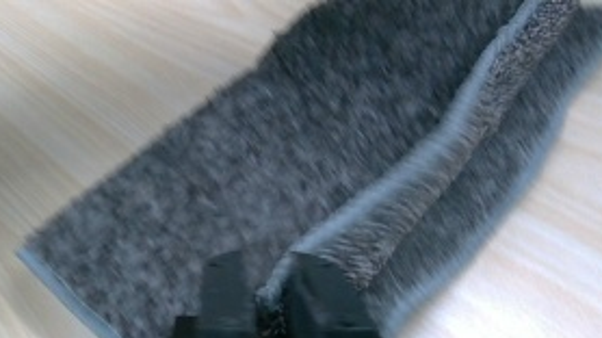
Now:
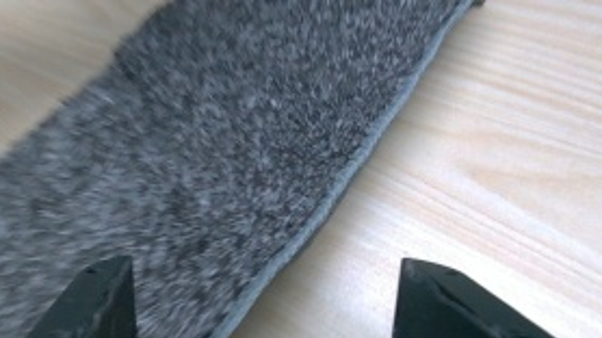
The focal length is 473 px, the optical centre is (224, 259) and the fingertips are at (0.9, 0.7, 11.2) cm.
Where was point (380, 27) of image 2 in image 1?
[534, 44]
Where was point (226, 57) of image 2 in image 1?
[380, 62]
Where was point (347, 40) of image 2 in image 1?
[501, 55]
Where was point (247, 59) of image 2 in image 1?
[404, 66]
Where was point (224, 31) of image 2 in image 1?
[380, 36]
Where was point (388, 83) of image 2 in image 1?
[548, 102]
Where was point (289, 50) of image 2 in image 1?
[446, 61]
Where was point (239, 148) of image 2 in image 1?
[401, 153]
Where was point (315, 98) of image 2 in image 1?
[470, 112]
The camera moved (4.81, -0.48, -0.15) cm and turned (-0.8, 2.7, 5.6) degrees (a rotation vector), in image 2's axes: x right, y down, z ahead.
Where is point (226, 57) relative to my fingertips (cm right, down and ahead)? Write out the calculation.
In image 1: (380, 62)
Lens distortion: small
With the camera's turn undone = (380, 62) rotated by (0.8, -2.7, -5.6) degrees = (337, 44)
Shift in x = 337 - 226 = 111 px
Pixels from centre = 337 - 224 = 113 px
Depth = (focal length · move right - pixels from centre · move ahead) / shift = (473 · 4.81 - 113 · (-0.15)) / 111 = (2275.13 - (-16.95)) / 111 = 2292.08 / 111 = 20.6 cm
Right of the camera = (x - centre x) · depth / focal length = (226 - 224) · 20.6 / 473 = 0.1 cm
Down from the camera = (y - centre y) · depth / focal length = (57 - 259) · 20.6 / 473 = -8.8 cm
From the fingertips = (right, down, depth) - fingertips = (0.1, -8.8, 20.6) - (0.9, 0.7, 11.2) = (-0.8, -9.5, 9.4) cm
Is that point where the fingertips would close? no
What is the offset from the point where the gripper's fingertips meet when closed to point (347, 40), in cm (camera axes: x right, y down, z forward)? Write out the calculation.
In image 1: (501, 55)
Lens distortion: small
With the camera's turn undone = (501, 55) rotated by (0.8, -2.7, -5.6) degrees = (453, 28)
Shift in x = 453 - 347 = 106 px
Pixels from centre = 453 - 224 = 229 px
Depth = (focal length · move right - pixels from centre · move ahead) / shift = (473 · 4.81 - 229 · (-0.15)) / 106 = (2275.13 - (-34.35)) / 106 = 2309.48 / 106 = 21.8 cm
Right of the camera = (x - centre x) · depth / focal length = (347 - 224) · 21.8 / 473 = 5.7 cm
Down from the camera = (y - centre y) · depth / focal length = (40 - 259) · 21.8 / 473 = -10.1 cm
From the fingertips = (right, down, depth) - fingertips = (5.7, -10.1, 21.8) - (0.9, 0.7, 11.2) = (4.8, -10.8, 10.6) cm
Is that point where the fingertips would close? no
